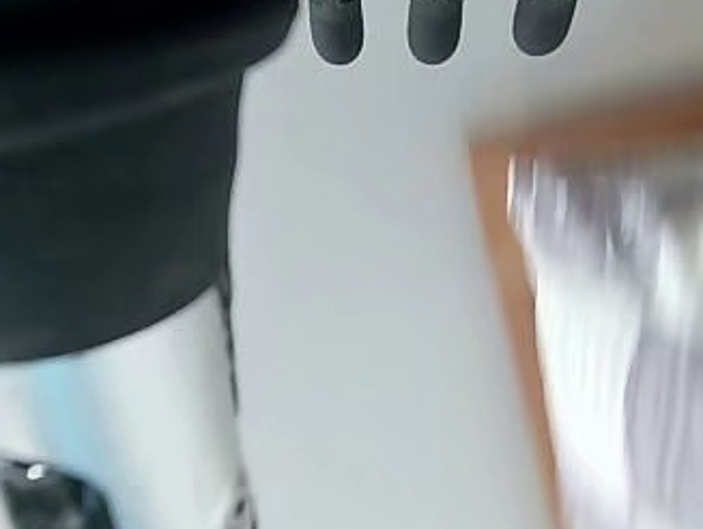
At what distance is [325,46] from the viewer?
0.184m

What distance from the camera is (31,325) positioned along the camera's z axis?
0.063 metres

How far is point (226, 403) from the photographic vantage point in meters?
0.080

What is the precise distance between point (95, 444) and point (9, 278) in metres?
0.021

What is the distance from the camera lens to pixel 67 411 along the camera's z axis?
0.068 meters

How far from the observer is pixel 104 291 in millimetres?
62

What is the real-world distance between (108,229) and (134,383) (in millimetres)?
18

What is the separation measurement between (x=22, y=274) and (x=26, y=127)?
15 millimetres

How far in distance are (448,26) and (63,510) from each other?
155mm

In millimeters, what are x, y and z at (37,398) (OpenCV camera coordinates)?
(-31, 13, 67)

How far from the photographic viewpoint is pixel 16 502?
0.074m

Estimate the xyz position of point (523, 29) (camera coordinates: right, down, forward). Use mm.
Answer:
(48, -66, 174)

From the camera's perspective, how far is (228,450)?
8.2cm

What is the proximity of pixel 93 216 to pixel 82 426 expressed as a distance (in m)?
0.024

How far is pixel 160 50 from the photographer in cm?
5.1

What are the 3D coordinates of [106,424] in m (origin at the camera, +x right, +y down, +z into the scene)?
(-0.025, 0.016, 0.069)

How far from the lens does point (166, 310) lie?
0.067m
